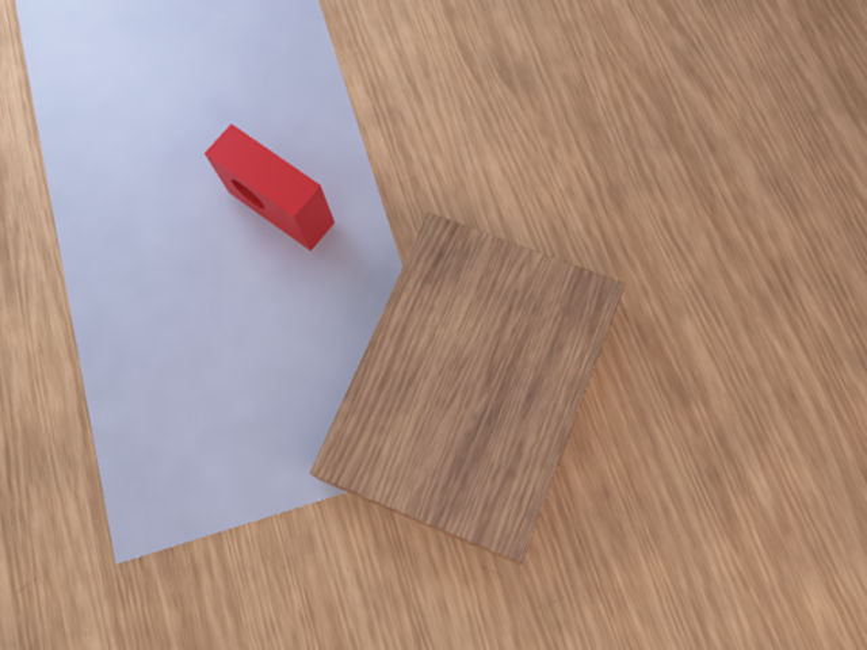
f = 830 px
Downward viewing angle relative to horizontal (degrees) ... 73
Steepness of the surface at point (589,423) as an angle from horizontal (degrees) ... 0
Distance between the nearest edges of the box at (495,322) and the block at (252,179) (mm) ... 76
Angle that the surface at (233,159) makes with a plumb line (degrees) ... 90
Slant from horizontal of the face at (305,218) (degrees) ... 90
